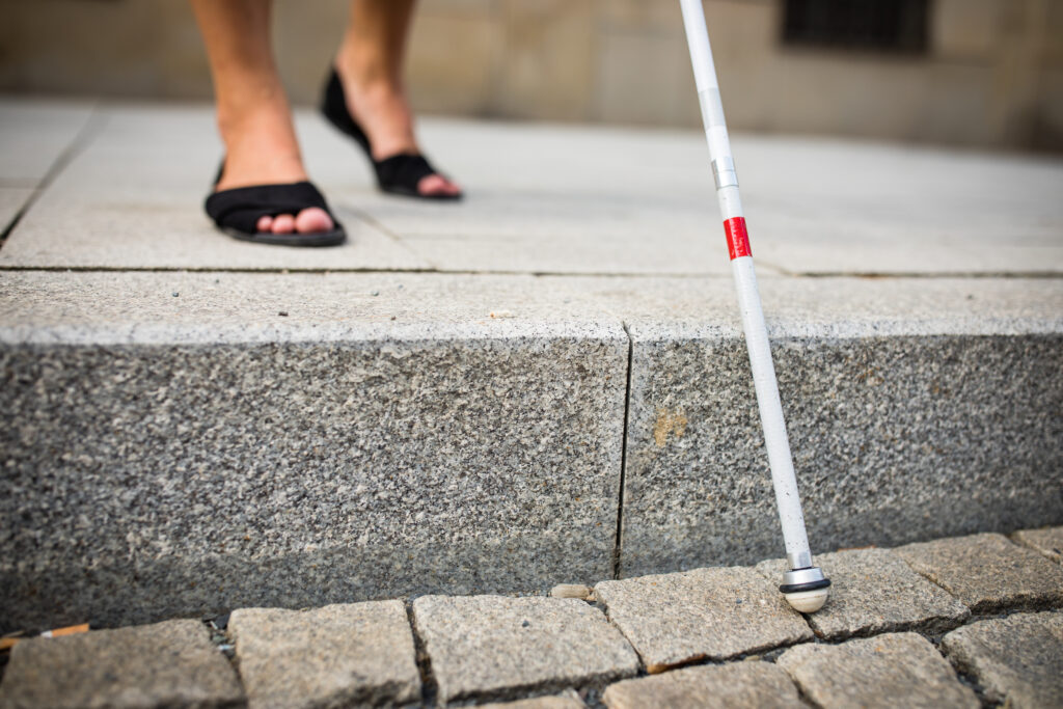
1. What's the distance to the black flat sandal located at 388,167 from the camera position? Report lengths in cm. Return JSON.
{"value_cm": 116.8}
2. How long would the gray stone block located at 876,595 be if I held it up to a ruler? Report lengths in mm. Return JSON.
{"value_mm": 125}
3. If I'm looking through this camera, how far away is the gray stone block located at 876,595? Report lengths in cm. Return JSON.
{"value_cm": 75.1}
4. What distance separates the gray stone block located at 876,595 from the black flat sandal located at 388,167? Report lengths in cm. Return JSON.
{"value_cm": 61.4}
